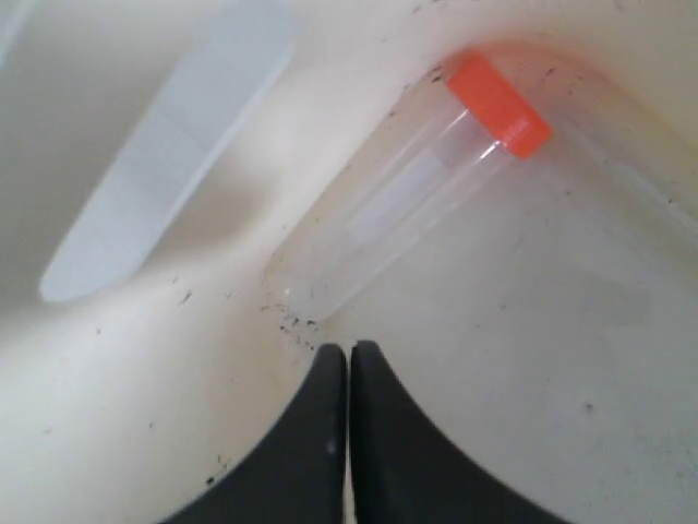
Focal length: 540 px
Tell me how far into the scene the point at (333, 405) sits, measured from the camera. 89 mm
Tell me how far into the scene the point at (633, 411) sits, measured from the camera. 171 mm
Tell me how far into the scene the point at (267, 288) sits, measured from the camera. 206 mm
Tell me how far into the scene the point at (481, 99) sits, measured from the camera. 172 mm
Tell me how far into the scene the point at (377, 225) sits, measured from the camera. 192 mm
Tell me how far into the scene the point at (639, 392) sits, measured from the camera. 170 mm
